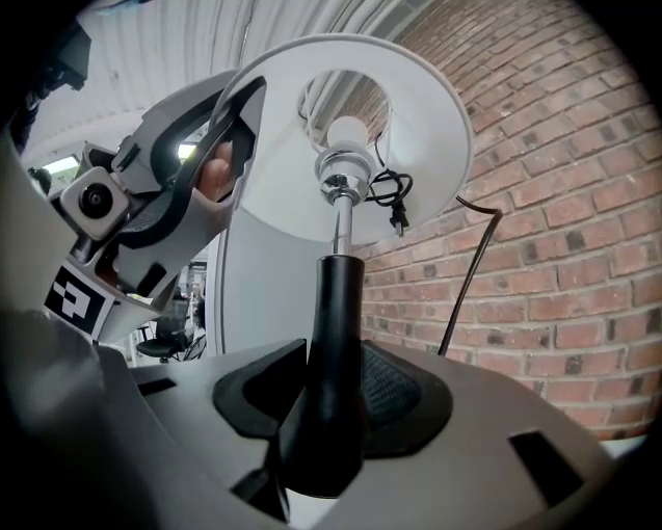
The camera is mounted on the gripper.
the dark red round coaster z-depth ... Can't see any dark red round coaster.
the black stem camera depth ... 9.2 centimetres.
